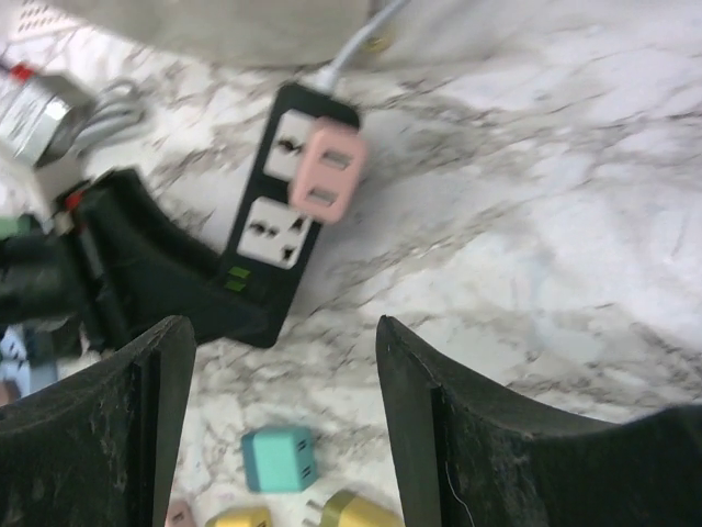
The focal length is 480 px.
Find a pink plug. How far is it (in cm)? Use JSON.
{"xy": [325, 183], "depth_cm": 21.1}
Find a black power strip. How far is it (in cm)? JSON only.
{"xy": [272, 236], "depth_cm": 26.9}
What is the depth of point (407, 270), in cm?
30.8
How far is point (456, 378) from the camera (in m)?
0.092
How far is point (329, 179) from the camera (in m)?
0.210
